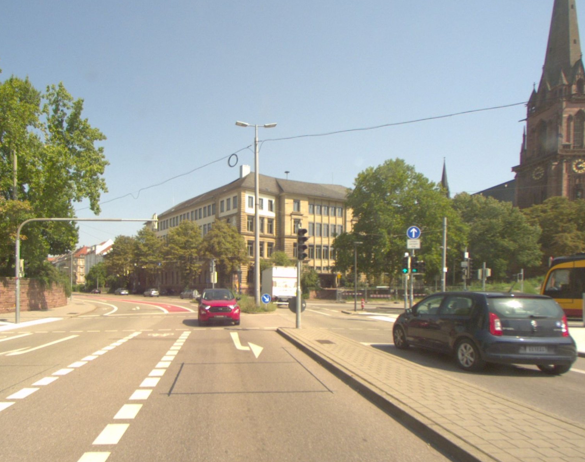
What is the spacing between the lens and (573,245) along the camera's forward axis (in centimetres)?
7281

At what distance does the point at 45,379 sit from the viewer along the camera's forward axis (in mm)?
5456

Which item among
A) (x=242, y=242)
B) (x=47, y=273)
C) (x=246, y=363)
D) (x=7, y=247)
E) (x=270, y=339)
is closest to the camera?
(x=246, y=363)

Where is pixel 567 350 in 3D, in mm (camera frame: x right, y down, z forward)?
(3839, 1794, 5942)

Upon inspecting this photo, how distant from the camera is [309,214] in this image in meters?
72.8

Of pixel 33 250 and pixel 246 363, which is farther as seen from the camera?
pixel 33 250

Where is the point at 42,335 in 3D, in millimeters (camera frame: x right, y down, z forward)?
(-9494, 3818, 11335)

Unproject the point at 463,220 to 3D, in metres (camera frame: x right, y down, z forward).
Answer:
(23.80, -0.88, 60.31)

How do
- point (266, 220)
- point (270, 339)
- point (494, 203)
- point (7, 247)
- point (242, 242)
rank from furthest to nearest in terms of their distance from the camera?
point (266, 220)
point (494, 203)
point (242, 242)
point (7, 247)
point (270, 339)

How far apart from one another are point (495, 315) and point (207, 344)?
711cm

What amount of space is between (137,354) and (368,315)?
1828 cm

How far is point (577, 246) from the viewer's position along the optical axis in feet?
238

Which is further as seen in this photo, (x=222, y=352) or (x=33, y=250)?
(x=33, y=250)

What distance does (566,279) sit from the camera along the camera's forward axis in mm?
21957

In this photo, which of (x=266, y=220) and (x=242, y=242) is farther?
(x=266, y=220)

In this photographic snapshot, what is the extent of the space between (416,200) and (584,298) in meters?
40.3

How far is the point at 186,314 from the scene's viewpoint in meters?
21.4

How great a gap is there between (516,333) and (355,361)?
9.11 feet

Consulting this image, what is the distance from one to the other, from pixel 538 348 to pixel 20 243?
76.4 feet

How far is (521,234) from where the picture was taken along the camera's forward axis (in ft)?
202

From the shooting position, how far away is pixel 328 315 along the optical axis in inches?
926

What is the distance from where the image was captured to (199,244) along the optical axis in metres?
65.5

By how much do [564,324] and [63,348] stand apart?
36.5 ft
